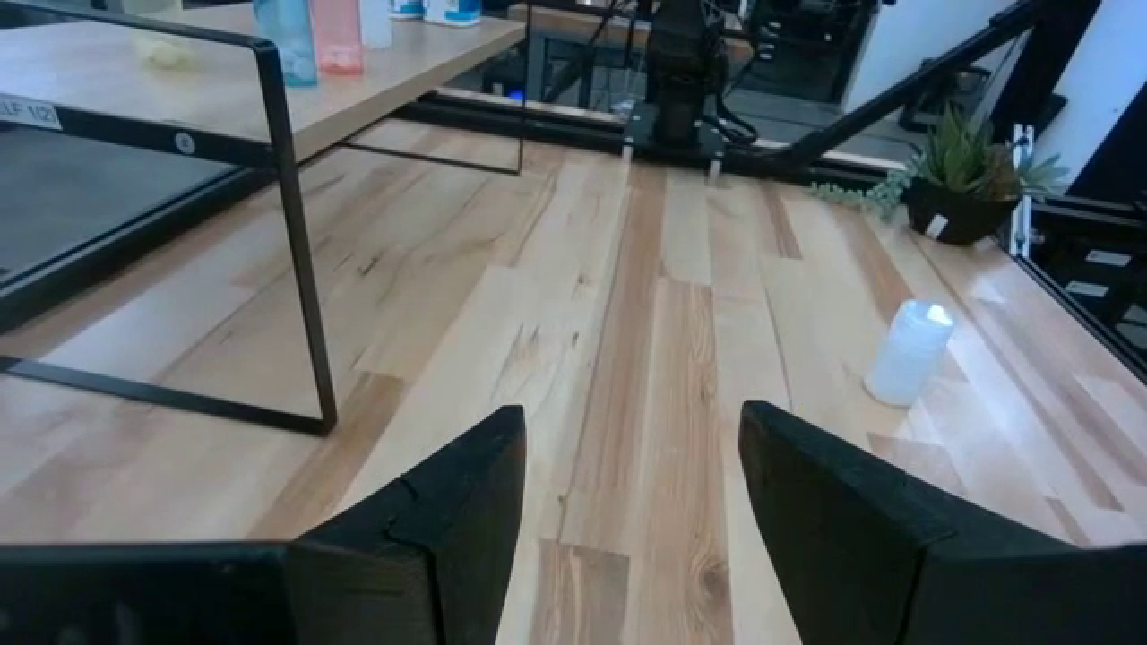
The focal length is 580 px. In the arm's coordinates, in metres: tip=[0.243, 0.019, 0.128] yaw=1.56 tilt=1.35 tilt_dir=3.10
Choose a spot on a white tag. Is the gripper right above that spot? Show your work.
White tag: at (29, 113)
Going straight down, the gripper lands: below the image
Error right in the image ≈ -0.219 m
Error up in the image ≈ 0.142 m
Image right, in the arm's axes = (cos(yaw), sin(yaw)) = (cos(1.56), sin(1.56)) = (0.011, 1.000)
Image up, in the arm's axes = (-sin(yaw), cos(yaw)) = (-1.000, 0.011)
Move = error right × image right + error up × image up = -0.219 × (0.011, 1.000) + 0.142 × (-1.000, 0.011) = (-0.144, -0.217) m
New position = tip + move = (0.243, 0.019) + (-0.144, -0.217) = (0.099, -0.198) m
Distance to move = √((-0.144)² + (-0.217)²) = 0.260 m
Lined up (within 0.02 m)? 0.260 ≥ 0.02, so no
